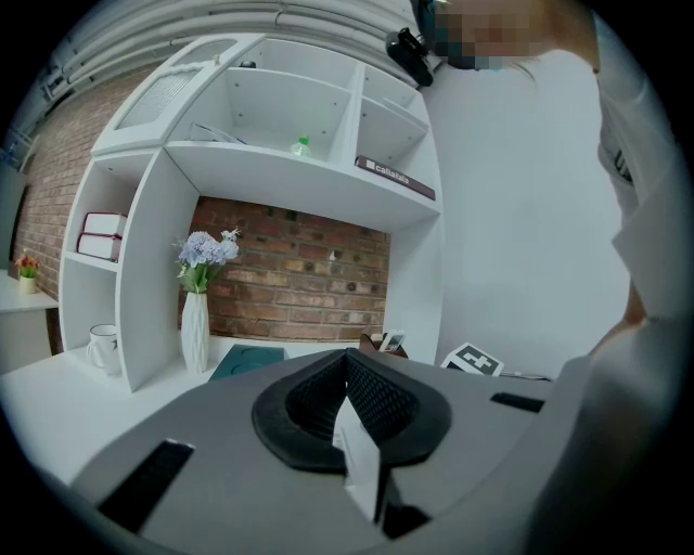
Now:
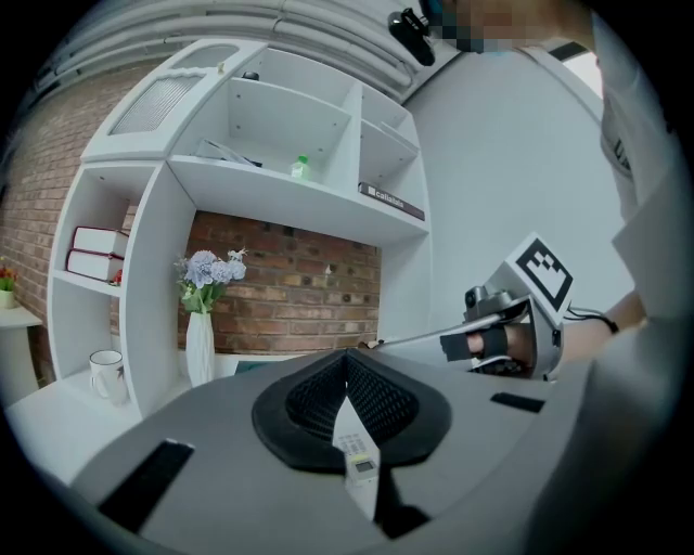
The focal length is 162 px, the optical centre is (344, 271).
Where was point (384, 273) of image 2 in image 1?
[392, 261]
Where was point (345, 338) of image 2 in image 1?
[348, 329]
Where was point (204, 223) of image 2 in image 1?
[209, 209]
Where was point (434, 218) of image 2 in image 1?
[446, 201]
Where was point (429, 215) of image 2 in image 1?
[441, 195]
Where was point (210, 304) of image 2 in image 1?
[205, 283]
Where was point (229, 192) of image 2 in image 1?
[225, 174]
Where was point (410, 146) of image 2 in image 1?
[418, 123]
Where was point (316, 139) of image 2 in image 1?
[318, 121]
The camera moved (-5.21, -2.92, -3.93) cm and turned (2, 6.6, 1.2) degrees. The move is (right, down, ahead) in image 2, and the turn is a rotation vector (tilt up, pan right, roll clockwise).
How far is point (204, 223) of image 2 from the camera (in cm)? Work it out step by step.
In image 1: (209, 209)
Lens distortion: too large to triangulate
Depth by eye ≈ 44.7 cm
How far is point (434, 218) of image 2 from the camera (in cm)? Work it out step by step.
In image 1: (446, 201)
Lens distortion: too large to triangulate
Depth by eye ≈ 48.5 cm
